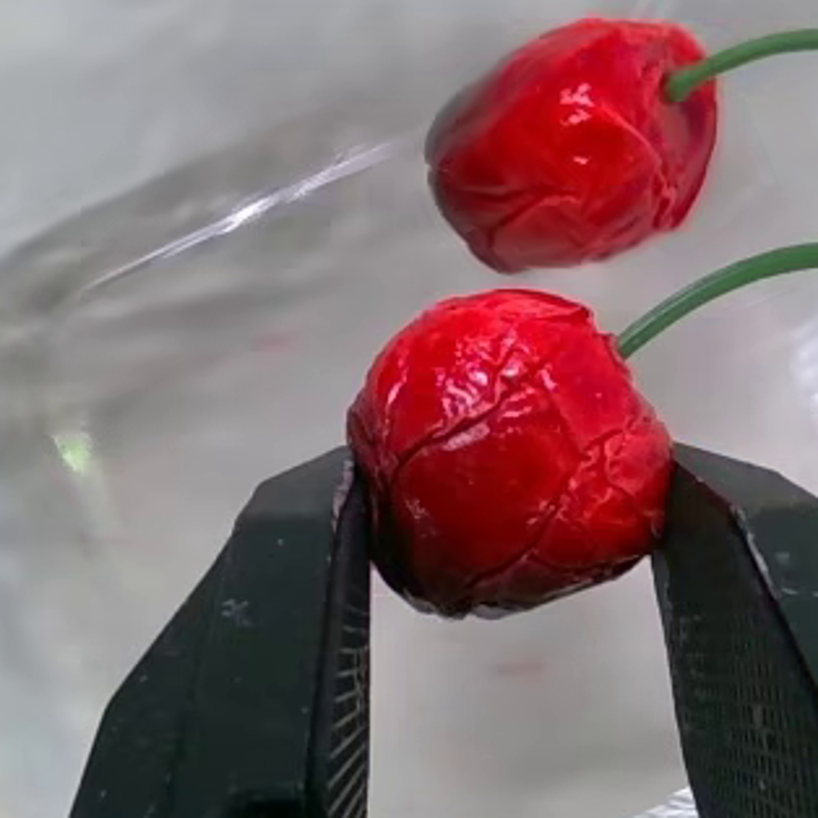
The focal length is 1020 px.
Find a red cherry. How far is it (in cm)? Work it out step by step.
Pixel: (509, 446)
Edge pixels: (478, 296), (546, 601)
Size in pixels = √((546 − 478)² + (601 − 296)²) = 312 px
Physical size ≈ 2.7 cm
Depth = focal length × physical size / size in pixels = 1020 × 2.7 / 312 = 8.8 cm
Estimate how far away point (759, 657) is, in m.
0.069
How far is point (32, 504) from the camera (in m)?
0.161
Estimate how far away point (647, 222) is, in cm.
10.9
